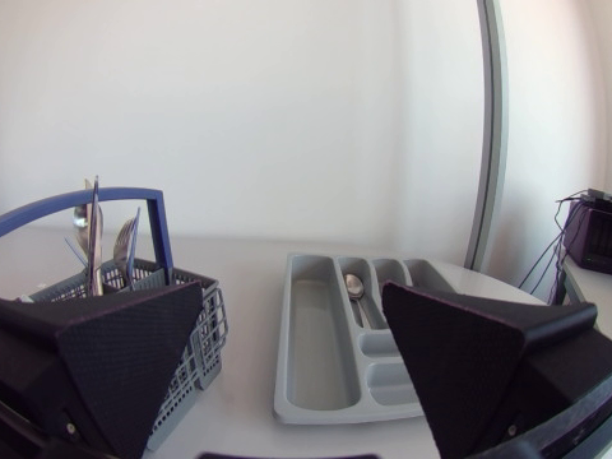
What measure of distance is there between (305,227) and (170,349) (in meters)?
0.758

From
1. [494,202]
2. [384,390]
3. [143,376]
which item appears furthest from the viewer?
[494,202]

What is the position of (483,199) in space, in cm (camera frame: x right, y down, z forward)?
(45.2, -7.0, 63.4)

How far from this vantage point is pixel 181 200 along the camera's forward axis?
2.502 ft

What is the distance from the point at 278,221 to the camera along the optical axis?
813mm

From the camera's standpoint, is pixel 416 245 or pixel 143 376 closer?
pixel 143 376

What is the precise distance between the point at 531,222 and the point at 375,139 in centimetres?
78.6

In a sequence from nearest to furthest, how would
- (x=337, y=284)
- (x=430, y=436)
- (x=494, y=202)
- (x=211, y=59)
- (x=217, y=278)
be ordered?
(x=430, y=436), (x=337, y=284), (x=217, y=278), (x=494, y=202), (x=211, y=59)

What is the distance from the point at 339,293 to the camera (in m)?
0.426

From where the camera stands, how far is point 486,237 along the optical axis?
0.629 meters

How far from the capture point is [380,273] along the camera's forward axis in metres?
0.550

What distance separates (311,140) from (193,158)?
1.085ft

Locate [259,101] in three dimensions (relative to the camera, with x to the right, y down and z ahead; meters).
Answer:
(-0.124, -0.344, 0.719)

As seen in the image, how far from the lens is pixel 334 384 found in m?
0.297

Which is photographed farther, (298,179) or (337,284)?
(298,179)

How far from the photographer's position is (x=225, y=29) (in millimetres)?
647

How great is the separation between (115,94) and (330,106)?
0.639m

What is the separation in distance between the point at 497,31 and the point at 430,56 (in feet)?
0.911

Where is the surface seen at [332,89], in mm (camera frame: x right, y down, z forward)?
(75, -384, 732)

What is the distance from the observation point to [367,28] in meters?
0.690

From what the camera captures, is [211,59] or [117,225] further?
[117,225]

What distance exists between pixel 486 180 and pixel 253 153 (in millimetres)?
619

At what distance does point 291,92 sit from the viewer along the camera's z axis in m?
0.723
